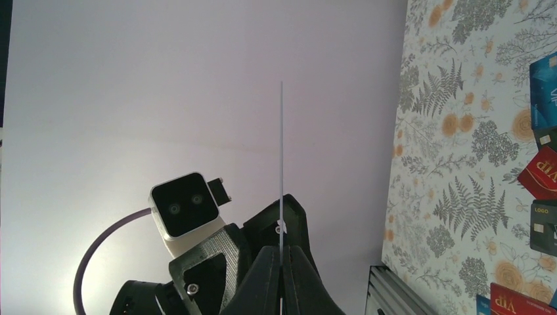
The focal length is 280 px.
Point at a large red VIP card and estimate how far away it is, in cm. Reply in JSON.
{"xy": [538, 175], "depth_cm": 32.6}
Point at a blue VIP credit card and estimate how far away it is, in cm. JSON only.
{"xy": [544, 67], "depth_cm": 33.2}
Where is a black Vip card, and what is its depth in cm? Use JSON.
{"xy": [538, 223], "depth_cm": 32.2}
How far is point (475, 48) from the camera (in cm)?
44.4
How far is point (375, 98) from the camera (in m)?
0.73
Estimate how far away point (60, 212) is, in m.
0.67
